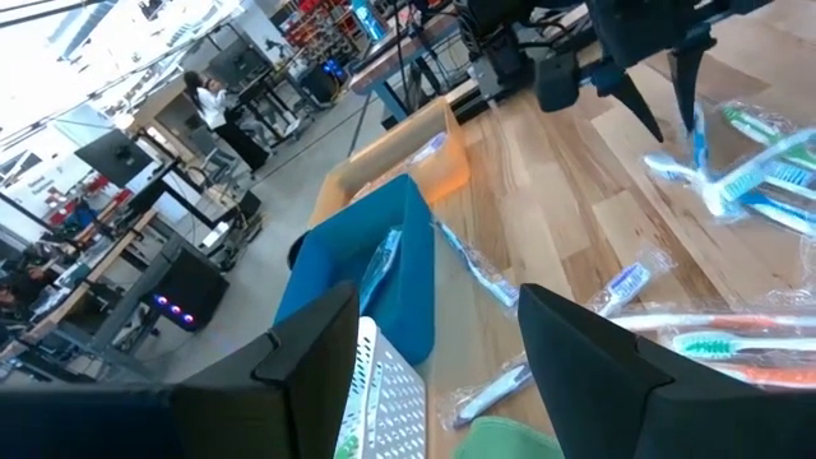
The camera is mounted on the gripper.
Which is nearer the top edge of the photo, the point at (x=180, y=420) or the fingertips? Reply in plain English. The fingertips are nearer the top of the photo than the point at (x=180, y=420).
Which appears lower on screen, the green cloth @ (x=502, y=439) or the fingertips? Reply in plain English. In the image, the green cloth @ (x=502, y=439) appears lower than the fingertips.
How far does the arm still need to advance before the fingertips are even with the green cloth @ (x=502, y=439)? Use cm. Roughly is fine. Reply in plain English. Approx. 12 cm.
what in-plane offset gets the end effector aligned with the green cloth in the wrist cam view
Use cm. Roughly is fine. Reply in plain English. That's 5 cm right and 17 cm down.
